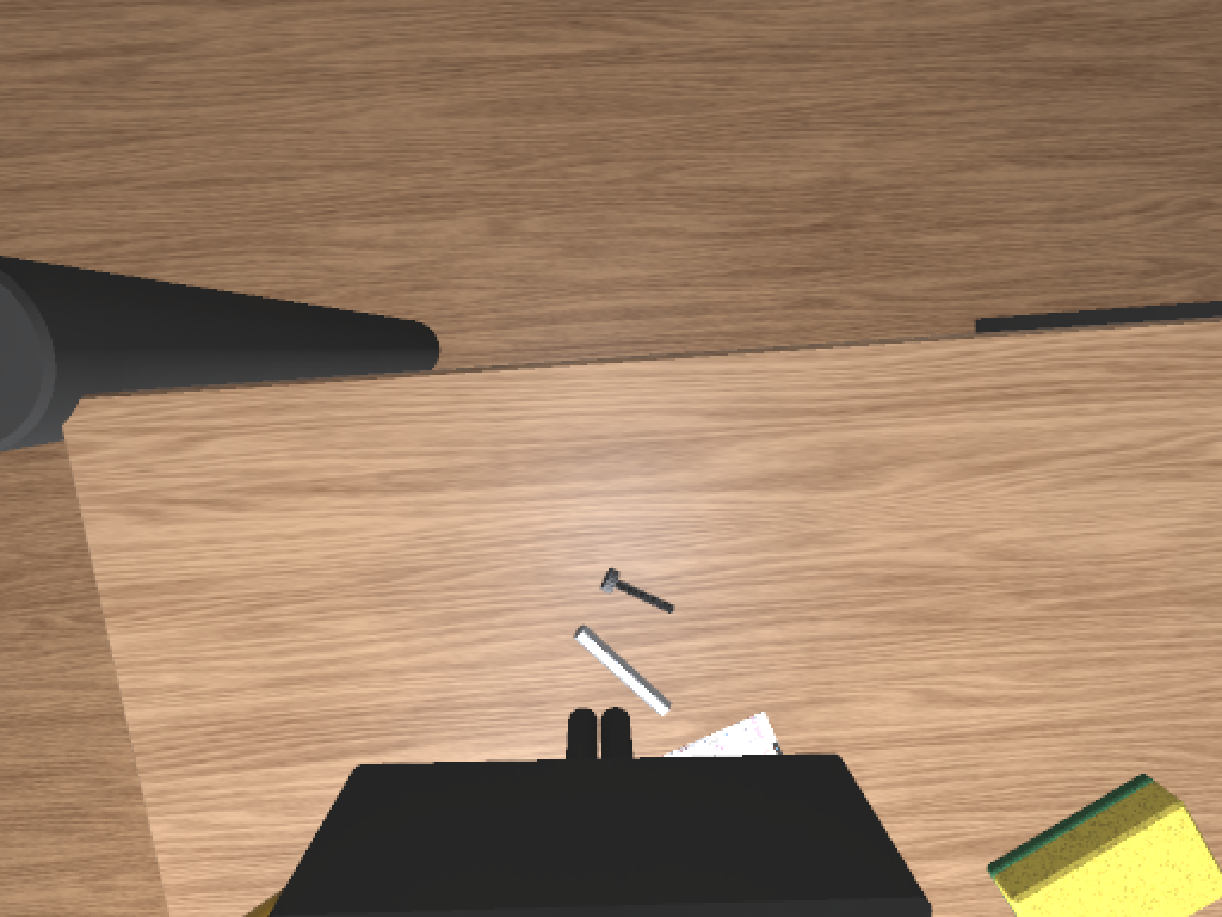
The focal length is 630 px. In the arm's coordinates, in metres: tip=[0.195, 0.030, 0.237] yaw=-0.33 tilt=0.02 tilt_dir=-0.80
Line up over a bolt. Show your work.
Bolt: at (638, 593)
Spot straight below the gripper: (591, 538)
Error right in the picture ≈ 0.023 m
Error up in the picture ≈ -0.026 m
Picture right, in the arm's axes = (cos(yaw), sin(yaw)) = (cos(-0.33), sin(-0.33)) = (0.946, -0.324)
Picture up, in the arm's axes = (-sin(yaw), cos(yaw)) = (0.324, 0.946)
Move = error right · picture right + error up · picture up = 0.023 · (0.946, -0.324) + (-0.026) · (0.324, 0.946) = (0.013, -0.032) m
New position = tip + move = (0.195, 0.030) + (0.013, -0.032) = (0.208, -0.002) m
Length of the move = √(0.013² + (-0.032)²) = 0.035 m
Lined up to begin with (within 0.02 m)? 0.035 ≥ 0.02, so no
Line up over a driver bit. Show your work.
Driver bit: at (621, 669)
Spot straight below the gripper: (591, 538)
Error right in the picture ≈ 0.014 m
Error up in the picture ≈ -0.067 m
Picture right, in the arm's axes = (cos(yaw), sin(yaw)) = (cos(-0.33), sin(-0.33)) = (0.946, -0.324)
Picture up, in the arm's axes = (-sin(yaw), cos(yaw)) = (0.324, 0.946)
Move = error right · picture right + error up · picture up = 0.014 · (0.946, -0.324) + (-0.067) · (0.324, 0.946) = (-0.008, -0.068) m
New position = tip + move = (0.195, 0.030) + (-0.008, -0.068) = (0.187, -0.038) m
Length of the move = √((-0.008)² + (-0.068)²) = 0.068 m
Lined up to begin with (within 0.02 m)? 0.068 ≥ 0.02, so no
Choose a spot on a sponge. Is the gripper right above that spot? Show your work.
Sponge: at (1113, 860)
Spot straight below the gripper: (591, 538)
Error right in the picture ≈ 0.271 m
Error up in the picture ≈ -0.175 m
Picture right, in the arm's axes = (cos(yaw), sin(yaw)) = (cos(-0.33), sin(-0.33)) = (0.946, -0.324)
Picture up, in the arm's axes = (-sin(yaw), cos(yaw)) = (0.324, 0.946)
Move = error right · picture right + error up · picture up = 0.271 · (0.946, -0.324) + (-0.175) · (0.324, 0.946) = (0.200, -0.253) m
New position = tip + move = (0.195, 0.030) + (0.200, -0.253) = (0.395, -0.223) m
Length of the move = √(0.200² + (-0.253)²) = 0.323 m
Lined up (within 0.02 m)? 0.323 ≥ 0.02, so no
